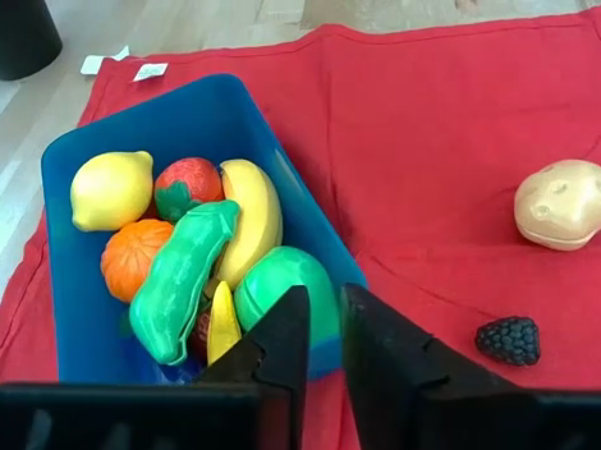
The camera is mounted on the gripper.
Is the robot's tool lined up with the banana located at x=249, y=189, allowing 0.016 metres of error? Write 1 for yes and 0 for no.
0

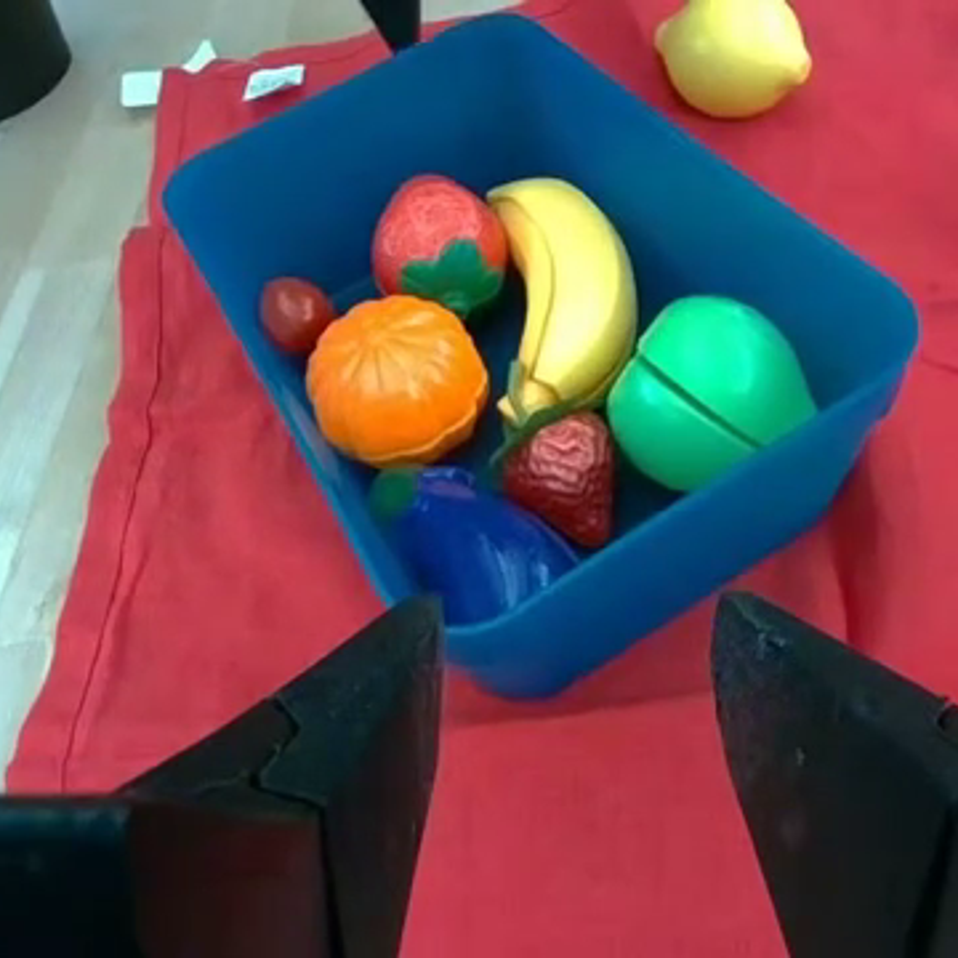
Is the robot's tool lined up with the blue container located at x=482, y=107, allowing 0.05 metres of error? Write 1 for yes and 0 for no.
0

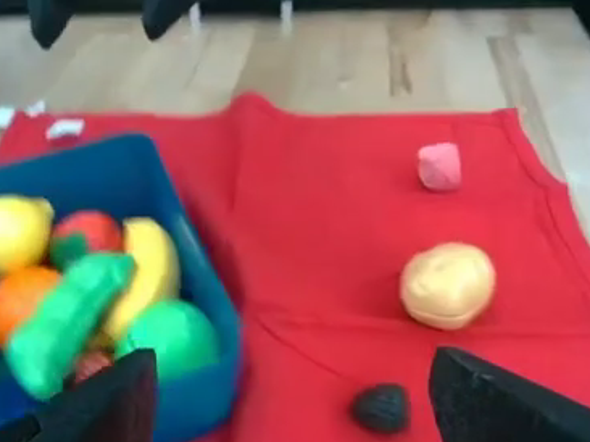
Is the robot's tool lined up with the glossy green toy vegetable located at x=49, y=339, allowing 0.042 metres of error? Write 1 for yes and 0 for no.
0

